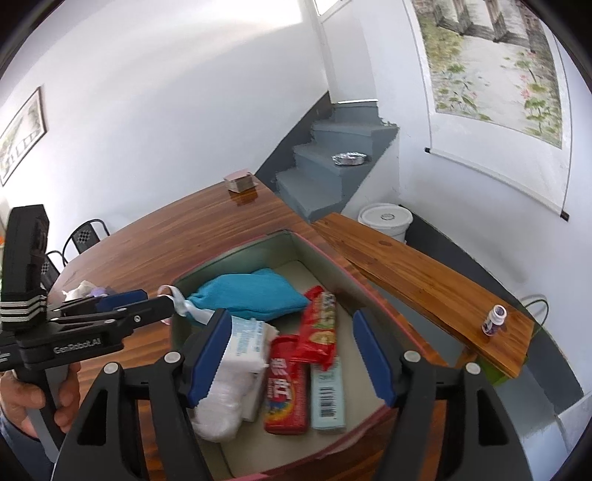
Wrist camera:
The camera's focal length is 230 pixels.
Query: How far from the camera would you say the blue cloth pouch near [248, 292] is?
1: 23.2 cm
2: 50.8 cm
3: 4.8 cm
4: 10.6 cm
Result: 1
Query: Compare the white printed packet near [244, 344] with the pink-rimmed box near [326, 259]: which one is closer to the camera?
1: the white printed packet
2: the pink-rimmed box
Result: 1
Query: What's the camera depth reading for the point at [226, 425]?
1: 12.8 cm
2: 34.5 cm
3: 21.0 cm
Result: 1
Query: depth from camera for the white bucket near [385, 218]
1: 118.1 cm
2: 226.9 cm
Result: 1
